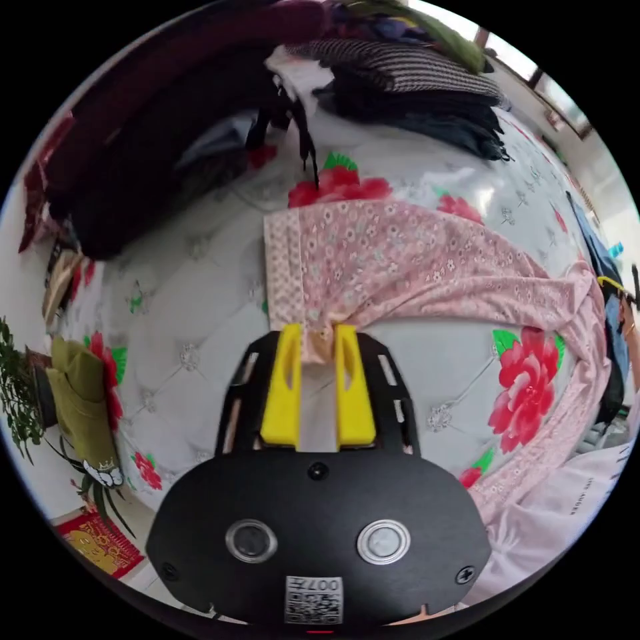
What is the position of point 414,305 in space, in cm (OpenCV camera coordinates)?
(9.7, -2.0, 18.1)

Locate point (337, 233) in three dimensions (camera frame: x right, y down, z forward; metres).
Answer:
(0.017, -0.099, 0.189)

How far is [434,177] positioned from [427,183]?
0.026 meters

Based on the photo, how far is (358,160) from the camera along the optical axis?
20.4cm

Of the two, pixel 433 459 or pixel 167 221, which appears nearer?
pixel 433 459

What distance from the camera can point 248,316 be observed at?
195mm

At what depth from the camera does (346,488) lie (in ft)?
0.135

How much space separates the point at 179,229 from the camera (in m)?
0.209

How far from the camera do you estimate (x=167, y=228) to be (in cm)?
21.1

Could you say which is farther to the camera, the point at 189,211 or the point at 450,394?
the point at 189,211

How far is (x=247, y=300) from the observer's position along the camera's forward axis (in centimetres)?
19.6

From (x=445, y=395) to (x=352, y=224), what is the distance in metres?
0.217

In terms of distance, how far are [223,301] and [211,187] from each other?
0.584 feet

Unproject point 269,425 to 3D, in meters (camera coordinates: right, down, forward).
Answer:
(-0.020, 0.038, 0.063)

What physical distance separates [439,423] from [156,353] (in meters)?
0.373

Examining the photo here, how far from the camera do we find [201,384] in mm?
192

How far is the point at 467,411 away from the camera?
170 millimetres

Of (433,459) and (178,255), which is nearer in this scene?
(433,459)

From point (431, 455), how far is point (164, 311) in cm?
39.0

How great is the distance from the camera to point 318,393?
0.185 m

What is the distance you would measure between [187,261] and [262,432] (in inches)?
9.66
